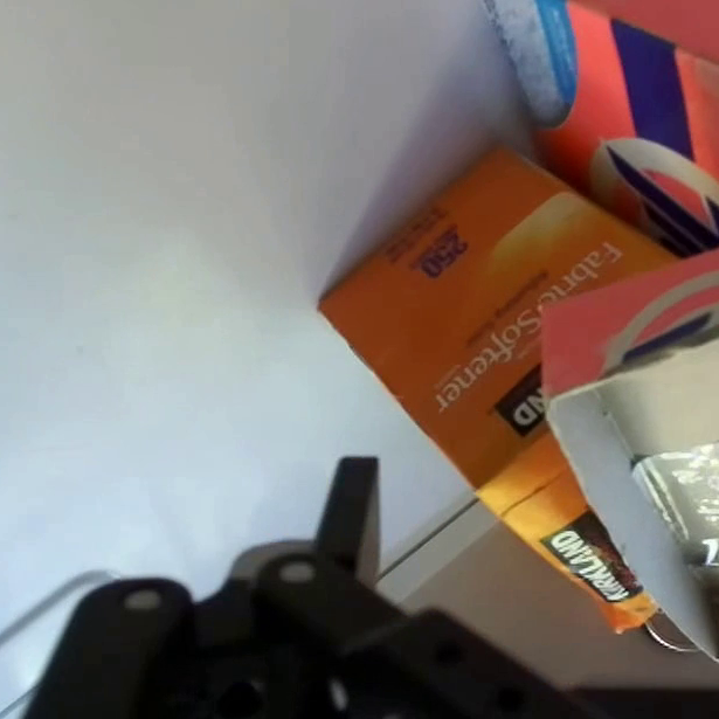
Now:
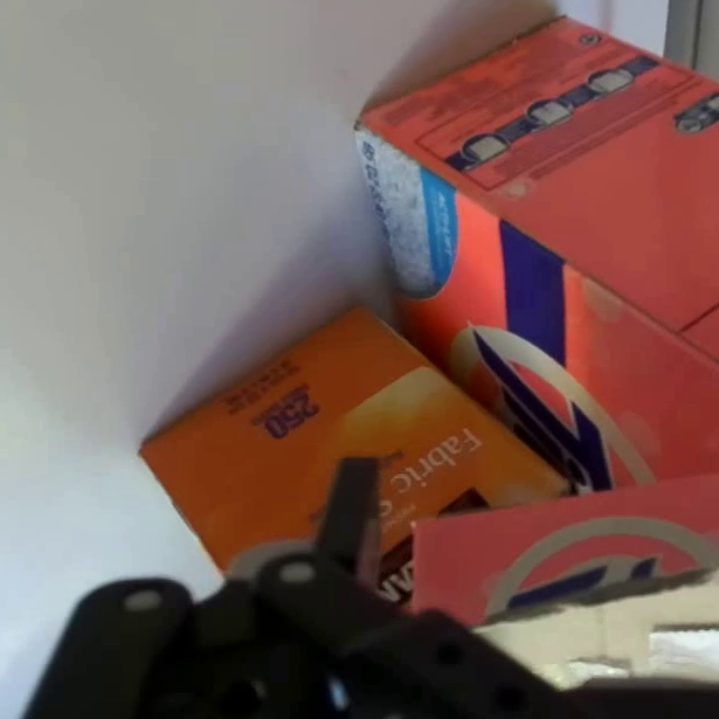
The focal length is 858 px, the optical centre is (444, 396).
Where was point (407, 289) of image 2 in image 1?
[541, 119]
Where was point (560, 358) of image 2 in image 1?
[688, 153]
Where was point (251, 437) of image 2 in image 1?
[411, 280]
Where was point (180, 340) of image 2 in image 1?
[337, 199]
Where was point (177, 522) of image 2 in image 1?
[356, 363]
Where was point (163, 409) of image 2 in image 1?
[333, 266]
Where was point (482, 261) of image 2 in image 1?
[602, 69]
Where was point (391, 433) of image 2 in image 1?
[535, 256]
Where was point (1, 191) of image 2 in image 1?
[163, 78]
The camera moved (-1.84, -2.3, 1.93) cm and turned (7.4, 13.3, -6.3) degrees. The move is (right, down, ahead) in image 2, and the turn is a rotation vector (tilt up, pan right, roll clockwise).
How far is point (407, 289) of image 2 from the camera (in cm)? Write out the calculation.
In image 1: (541, 119)
Lens distortion: small
With the camera's turn undone = (541, 119) rotated by (-7.4, -13.3, 6.3) degrees = (364, 239)
Parallax in y = 239 - 289 = -50 px
Pixels from centre = 239 - 396 = -157 px
Depth = (focal length * move down - pixels from centre * move ahead) / parallax = (858 * (-2.3) - (-157) * 1.93) / (-50) = (-1973.4 - (-303.01)) / (-50) = -1670.39 / (-50) = 33.4 cm
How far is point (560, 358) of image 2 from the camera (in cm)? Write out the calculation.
In image 1: (688, 153)
Lens distortion: small
With the camera's turn undone = (688, 153) rotated by (-7.4, -13.3, 6.3) degrees = (497, 292)
Parallax in y = 292 - 358 = -66 px
Pixels from centre = 292 - 396 = -104 px
Depth = (focal length * move down - pixels from centre * move ahead) / parallax = (858 * (-2.3) - (-104) * 1.93) / (-66) = (-1973.4 - (-200.72)) / (-66) = -1772.68 / (-66) = 26.9 cm
